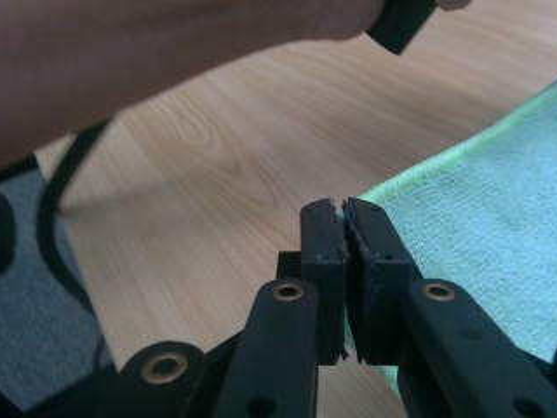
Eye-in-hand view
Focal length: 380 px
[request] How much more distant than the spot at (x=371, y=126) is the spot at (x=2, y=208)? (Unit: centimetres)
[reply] about 5.2 centimeters
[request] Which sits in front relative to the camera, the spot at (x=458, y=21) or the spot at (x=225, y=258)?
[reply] the spot at (x=225, y=258)
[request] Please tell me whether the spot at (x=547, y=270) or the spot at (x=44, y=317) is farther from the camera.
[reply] the spot at (x=44, y=317)
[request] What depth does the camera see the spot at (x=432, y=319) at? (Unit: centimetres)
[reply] about 6.1 centimeters
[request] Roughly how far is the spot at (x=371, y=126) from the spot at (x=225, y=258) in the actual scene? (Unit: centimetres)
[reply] about 12.5 centimeters
